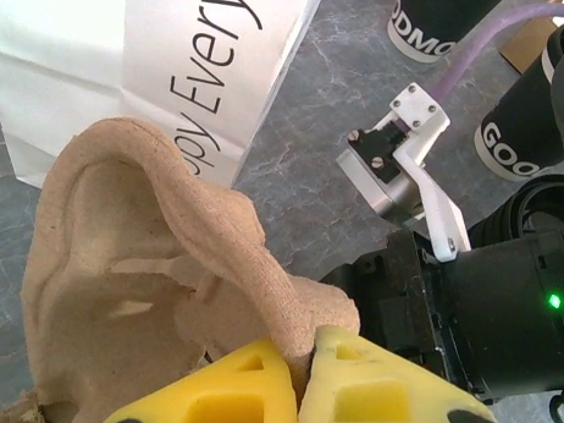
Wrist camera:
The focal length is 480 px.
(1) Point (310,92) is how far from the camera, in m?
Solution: 0.370 m.
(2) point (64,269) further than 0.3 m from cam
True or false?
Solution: False.
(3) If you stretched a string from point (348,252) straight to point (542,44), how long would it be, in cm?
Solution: 31.1 cm.
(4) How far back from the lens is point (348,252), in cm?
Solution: 31.8 cm.
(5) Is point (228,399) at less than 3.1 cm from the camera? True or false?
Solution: False.
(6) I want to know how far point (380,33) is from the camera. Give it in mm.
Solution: 431 mm.
